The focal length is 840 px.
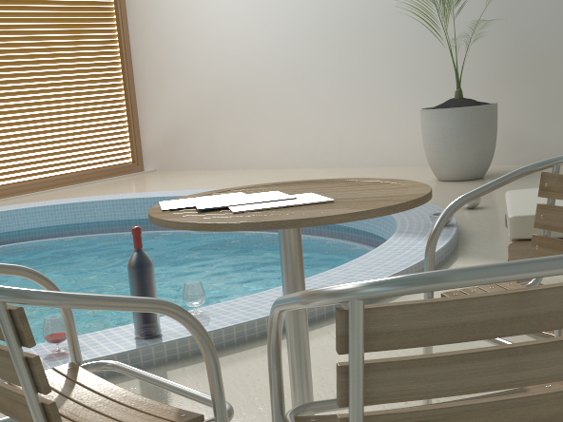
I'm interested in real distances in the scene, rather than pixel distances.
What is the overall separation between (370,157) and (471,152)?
1.97 m

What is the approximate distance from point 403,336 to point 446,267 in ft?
10.5

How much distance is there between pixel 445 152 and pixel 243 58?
3404 millimetres

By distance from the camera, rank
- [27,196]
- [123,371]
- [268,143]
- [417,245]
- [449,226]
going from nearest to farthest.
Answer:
[123,371], [417,245], [449,226], [27,196], [268,143]

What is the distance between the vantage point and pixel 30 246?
298 inches

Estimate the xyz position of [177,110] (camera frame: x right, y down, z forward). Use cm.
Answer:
(-133, -128, 1079)

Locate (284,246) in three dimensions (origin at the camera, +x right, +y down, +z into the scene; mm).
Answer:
(8, 90, 2119)

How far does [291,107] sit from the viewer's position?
9.80 metres

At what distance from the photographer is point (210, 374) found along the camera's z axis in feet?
5.34

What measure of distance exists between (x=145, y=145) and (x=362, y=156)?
10.7 ft

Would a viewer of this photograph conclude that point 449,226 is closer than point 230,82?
Yes

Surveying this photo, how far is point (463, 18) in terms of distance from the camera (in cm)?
849

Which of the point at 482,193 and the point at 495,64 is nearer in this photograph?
the point at 482,193

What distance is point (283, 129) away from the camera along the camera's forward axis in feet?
32.5

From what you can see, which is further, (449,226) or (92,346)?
(449,226)

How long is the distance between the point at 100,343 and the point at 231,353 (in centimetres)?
51

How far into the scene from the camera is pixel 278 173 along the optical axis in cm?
957

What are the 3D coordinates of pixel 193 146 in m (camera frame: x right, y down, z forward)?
(-1.12, -0.81, 10.74)

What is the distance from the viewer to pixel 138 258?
125 inches

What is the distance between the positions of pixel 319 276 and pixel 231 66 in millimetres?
6504

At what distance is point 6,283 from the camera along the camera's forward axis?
6045 mm

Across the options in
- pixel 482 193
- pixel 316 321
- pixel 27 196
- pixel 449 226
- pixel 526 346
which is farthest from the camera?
pixel 27 196

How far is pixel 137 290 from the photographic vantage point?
10.4 feet
